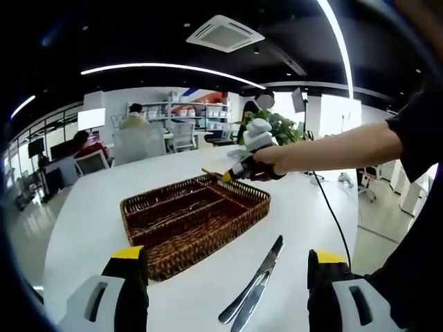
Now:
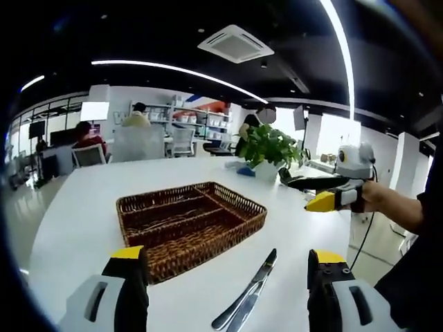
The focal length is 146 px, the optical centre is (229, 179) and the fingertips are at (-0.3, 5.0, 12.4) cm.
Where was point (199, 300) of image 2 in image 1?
[205, 294]
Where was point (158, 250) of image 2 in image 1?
[164, 246]
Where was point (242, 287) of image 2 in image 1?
[249, 278]
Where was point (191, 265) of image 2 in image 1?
[196, 259]
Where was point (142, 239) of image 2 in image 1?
[146, 238]
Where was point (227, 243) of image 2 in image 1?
[231, 233]
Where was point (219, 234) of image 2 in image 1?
[222, 225]
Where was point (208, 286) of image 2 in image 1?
[213, 278]
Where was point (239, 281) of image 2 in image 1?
[245, 272]
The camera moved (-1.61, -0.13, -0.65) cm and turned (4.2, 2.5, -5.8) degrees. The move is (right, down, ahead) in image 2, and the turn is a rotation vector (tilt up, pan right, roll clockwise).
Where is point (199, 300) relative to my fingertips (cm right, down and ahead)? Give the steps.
Match in image 1: (205, 294)
Lens distortion: too large to triangulate
Depth ≈ 16.3 cm
Right of the camera ≈ -4.5 cm
Down from the camera ≈ 18.6 cm
From the fingertips = (right, down, depth) − fingertips = (-4.5, 18.6, 16.3) − (-0.3, 5.0, 12.4) = (-4.2, 13.6, 3.9) cm
If I closed now, would that point be between the fingertips? no
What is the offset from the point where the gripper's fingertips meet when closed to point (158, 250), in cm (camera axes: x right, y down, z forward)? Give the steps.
Match in image 1: (164, 246)
Lens distortion: too large to triangulate
Depth ≈ 24.4 cm
Right of the camera ≈ -14.3 cm
Down from the camera ≈ 14.3 cm
From the fingertips = (right, down, depth) − fingertips = (-14.3, 14.3, 24.4) − (-0.3, 5.0, 12.4) = (-14.0, 9.3, 12.0) cm
If I closed now, would that point be between the fingertips? no
